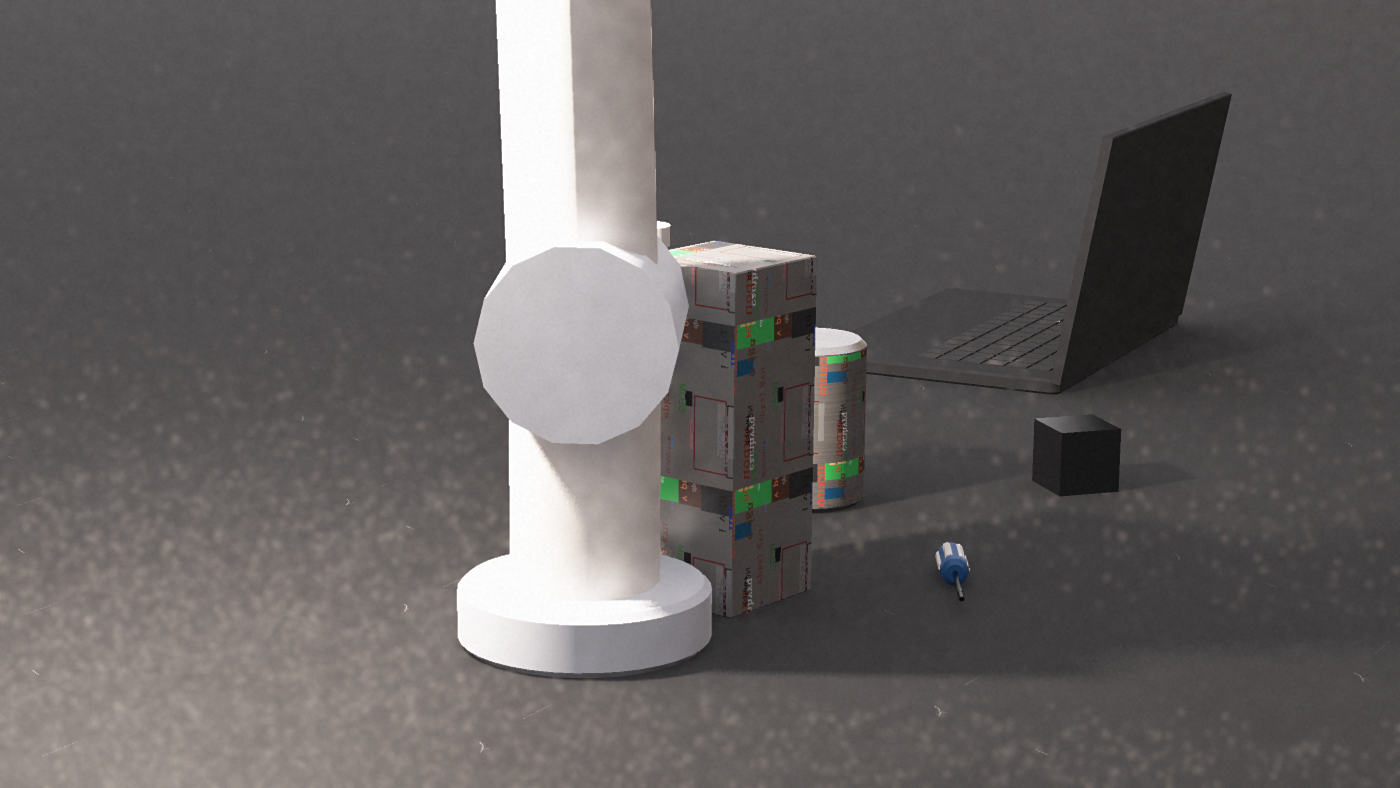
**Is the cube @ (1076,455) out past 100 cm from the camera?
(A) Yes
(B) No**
(A)

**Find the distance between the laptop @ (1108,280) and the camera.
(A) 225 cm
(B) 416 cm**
(A)

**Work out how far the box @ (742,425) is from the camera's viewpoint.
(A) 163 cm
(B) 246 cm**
(A)

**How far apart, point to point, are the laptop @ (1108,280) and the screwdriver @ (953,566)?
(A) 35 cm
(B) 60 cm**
(B)

